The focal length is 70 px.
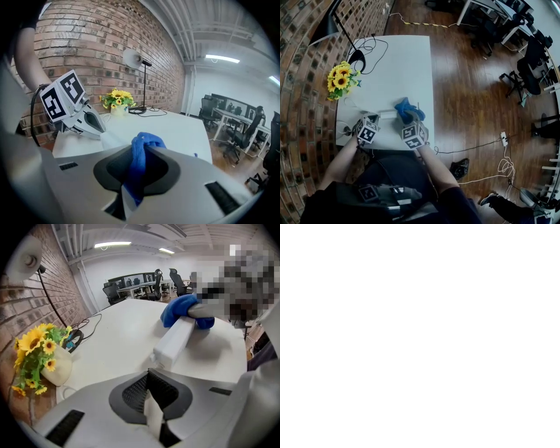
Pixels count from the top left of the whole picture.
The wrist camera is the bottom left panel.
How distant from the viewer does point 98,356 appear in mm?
178

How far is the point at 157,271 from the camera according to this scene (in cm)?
133.4

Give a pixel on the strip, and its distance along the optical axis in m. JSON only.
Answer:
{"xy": [176, 339], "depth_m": 0.096}

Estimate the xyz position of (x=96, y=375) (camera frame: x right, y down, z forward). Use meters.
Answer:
(-0.104, 0.091, 0.138)

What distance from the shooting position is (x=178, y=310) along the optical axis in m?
0.121

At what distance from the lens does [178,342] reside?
0.292 ft

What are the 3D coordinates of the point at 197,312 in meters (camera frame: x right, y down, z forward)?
(0.101, -0.042, 0.095)

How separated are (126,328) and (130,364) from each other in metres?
0.134

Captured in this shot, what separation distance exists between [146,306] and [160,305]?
0.075 metres

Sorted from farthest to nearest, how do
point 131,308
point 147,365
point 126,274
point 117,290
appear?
point 126,274 > point 117,290 > point 131,308 > point 147,365

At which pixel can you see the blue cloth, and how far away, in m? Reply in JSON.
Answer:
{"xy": [183, 309], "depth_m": 0.113}

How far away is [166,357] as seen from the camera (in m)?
0.090

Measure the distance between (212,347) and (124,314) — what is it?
1.218 feet

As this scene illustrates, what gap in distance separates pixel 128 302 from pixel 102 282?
3351 mm

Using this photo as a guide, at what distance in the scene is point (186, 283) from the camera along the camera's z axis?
2.662m

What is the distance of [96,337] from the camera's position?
0.255m

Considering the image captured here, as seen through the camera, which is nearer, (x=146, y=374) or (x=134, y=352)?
(x=146, y=374)

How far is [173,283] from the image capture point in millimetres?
3089
